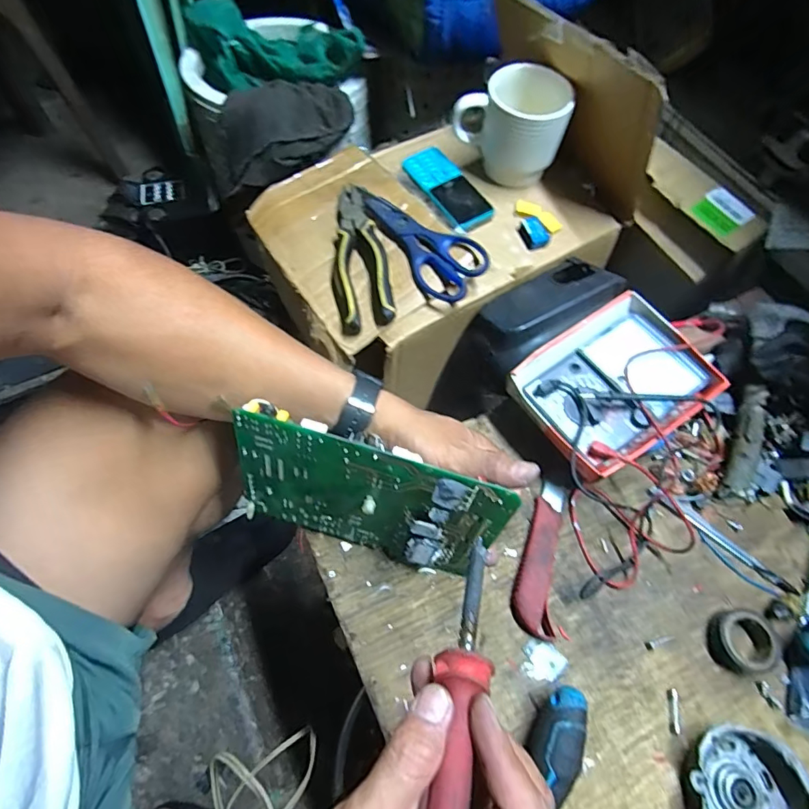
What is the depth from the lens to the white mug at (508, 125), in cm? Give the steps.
Opposite edges: (480, 157), (572, 85)
True size across the line of sight ≈ 13.6 cm
Apparent size = √((572 − 480)² + (157 − 85)²) = 117 px
Focal length ≈ 470 px
Distance from the camera = focal length × true size / apparent size = 470 × 13.6 / 117 = 54.6 cm
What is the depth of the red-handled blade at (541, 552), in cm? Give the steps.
Opposite edges: (546, 481), (534, 638)
True size across the line of sight ≈ 14.3 cm
Apparent size = √((546 − 534)² + (638 − 481)²) = 157 px
Distance from the camera = focal length × true size / apparent size = 470 × 14.3 / 157 = 42.8 cm
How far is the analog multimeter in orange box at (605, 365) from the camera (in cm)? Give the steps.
Opposite edges: (548, 440), (679, 331)
True size across the line of sight ≈ 16.7 cm
Apparent size = √((679 − 548)² + (440 − 331)²) = 170 px
Distance from the camera = focal length × true size / apparent size = 470 × 16.7 / 170 = 46.2 cm
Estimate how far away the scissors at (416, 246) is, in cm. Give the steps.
Opposite edges: (362, 206), (489, 265)
True size across the line of sight ≈ 15.3 cm
Apparent size = √((489 − 362)² + (265 − 206)²) = 140 px
Distance from the camera = focal length × true size / apparent size = 470 × 15.3 / 140 = 51.4 cm
